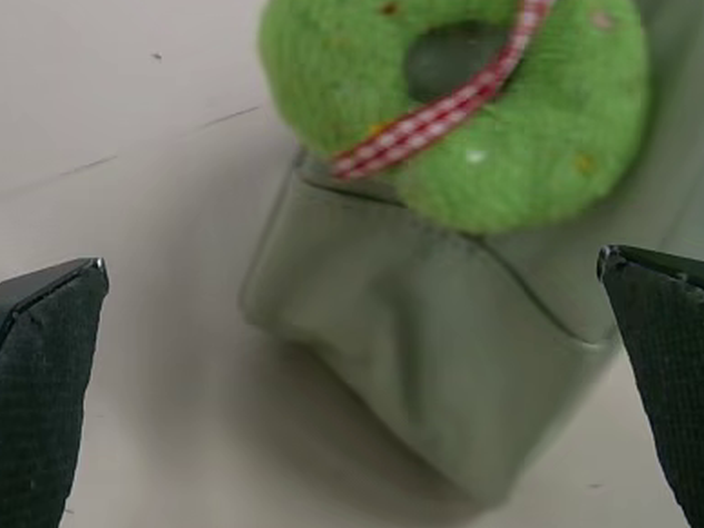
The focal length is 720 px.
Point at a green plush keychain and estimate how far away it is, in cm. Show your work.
Pixel: (456, 51)
Edge pixels: (259, 42), (649, 86)
Apparent size = sqrt((649 - 259)**2 + (86 - 42)**2) = 392 px
Actual size ~ 7.5 cm
Distance = focal length * actual size / apparent size = 720 * 7.5 / 392 = 13.8 cm
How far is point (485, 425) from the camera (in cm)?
17.7
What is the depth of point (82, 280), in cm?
9.6
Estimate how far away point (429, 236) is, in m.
0.168
